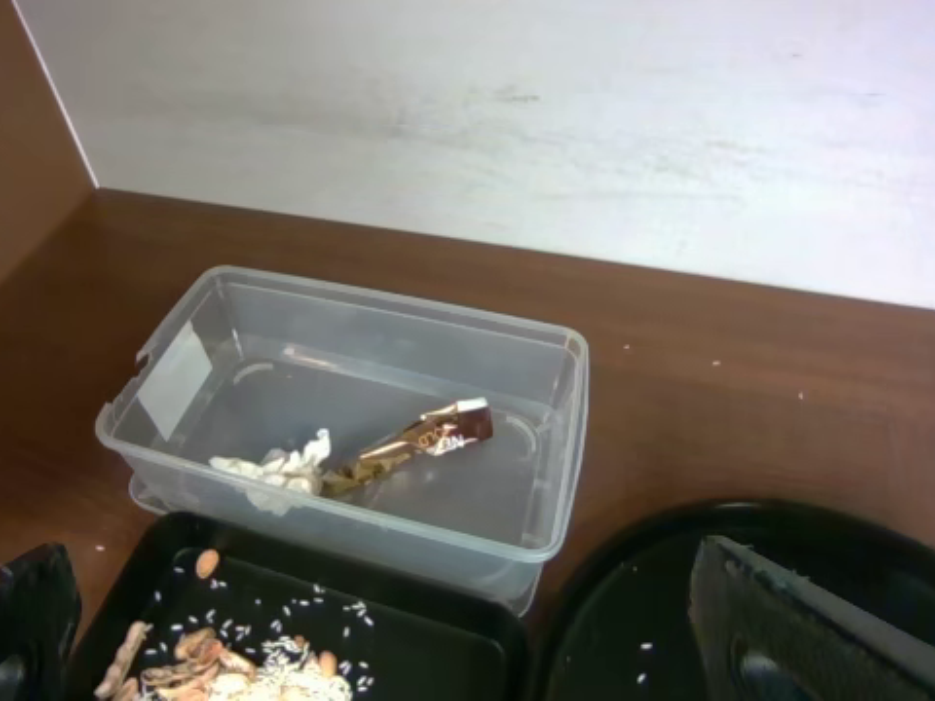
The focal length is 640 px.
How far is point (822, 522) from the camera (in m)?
0.449
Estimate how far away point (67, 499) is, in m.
0.510
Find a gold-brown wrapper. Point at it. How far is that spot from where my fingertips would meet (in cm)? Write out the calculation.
Where the fingertips would meet: pixel (382, 575), depth ~ 9.5 cm
Gold-brown wrapper: pixel (450, 427), depth ~ 49.9 cm
Forward = object depth - fingertip depth = 49.9 - 9.5 = 40.4 cm
Right of the fingertips ~ 5.0 cm
Down from the fingertips ~ 2.6 cm
Distance = sqrt(forward**2 + right**2 + down**2) = sqrt(40.4**2 + 5.0**2 + 2.6**2) = 40.8 cm
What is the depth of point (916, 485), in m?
0.486
